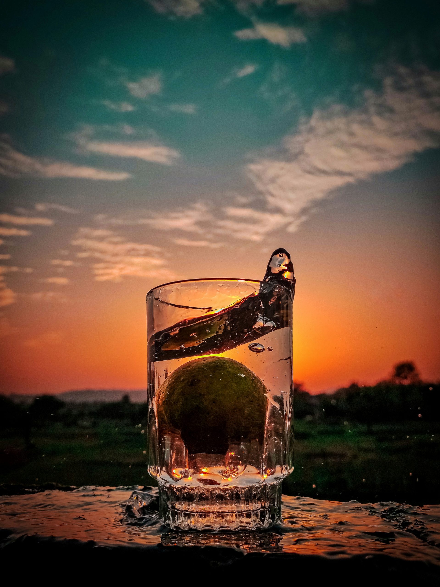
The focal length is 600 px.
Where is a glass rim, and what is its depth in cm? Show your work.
Pixel: (204, 279)
Endpoints: (146, 292), (264, 282)
Size in pixels = √((264 - 146)² + (292 - 282)²) = 118 px
True size ≈ 5.8 cm
Distance from the camera = focal length × true size / size in pixels = 600 × 5.8 / 118 = 29.5 cm
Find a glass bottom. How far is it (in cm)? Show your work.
Pixel: (220, 507)
Endpoints: (160, 508), (280, 507)
Size in pixels = √((280 - 160)² + (508 - 507)²) = 120 px
True size ≈ 5.4 cm
Distance from the camera = focal length × true size / size in pixels = 600 × 5.4 / 120 = 27.0 cm
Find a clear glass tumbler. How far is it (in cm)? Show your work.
Pixel: (219, 402)
Endpoints: (217, 279), (220, 529)
Size in pixels = √((220 - 217)² + (529 - 279)²) = 250 px
True size ≈ 11.7 cm
Distance from the camera = focal length × true size / size in pixels = 600 × 11.7 / 250 = 28.1 cm
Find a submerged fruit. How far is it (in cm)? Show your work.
Pixel: (212, 404)
Endpoints: (157, 403), (266, 407)
Size in pixels = √((266 - 157)² + (407 - 403)²) = 109 px
True size ≈ 4.9 cm
Distance from the camera = focal length × true size / size in pixels = 600 × 4.9 / 109 = 27.0 cm
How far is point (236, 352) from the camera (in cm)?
29.0
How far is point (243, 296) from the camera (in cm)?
29.4
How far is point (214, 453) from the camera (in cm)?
26.9
